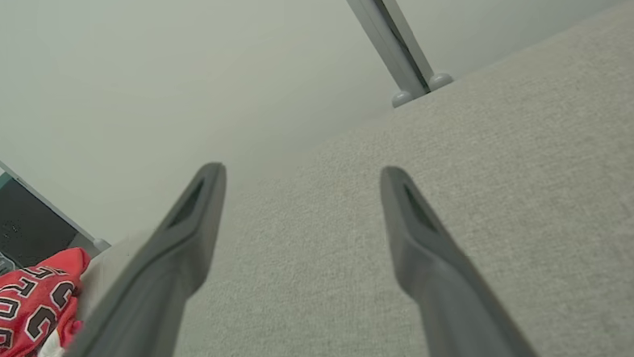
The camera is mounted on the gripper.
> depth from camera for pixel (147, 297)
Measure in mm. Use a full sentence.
Pixel (147, 297) has a depth from the camera of 70 mm.
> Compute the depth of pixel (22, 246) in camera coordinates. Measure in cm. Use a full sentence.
Pixel (22, 246) sits 187.2 cm from the camera.
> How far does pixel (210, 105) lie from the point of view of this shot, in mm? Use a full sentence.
Relative to the camera, pixel (210, 105) sits at a depth of 777 mm.
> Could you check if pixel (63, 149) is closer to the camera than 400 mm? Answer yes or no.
no
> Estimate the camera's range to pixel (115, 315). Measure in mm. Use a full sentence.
From where the picture was taken, pixel (115, 315) is about 66 mm away.
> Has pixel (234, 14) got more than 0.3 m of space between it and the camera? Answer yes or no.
yes
